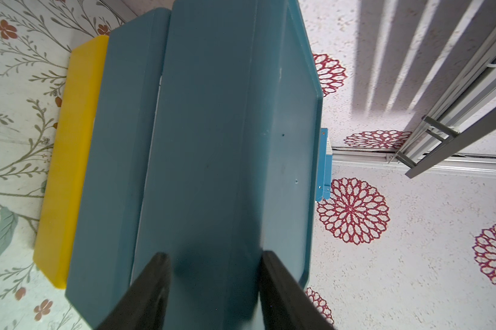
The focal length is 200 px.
the yellow slab at (68,168) depth from viewpoint: 7 in
the yellow slab at (68,168) sideways distance from gripper: 5 in to the left
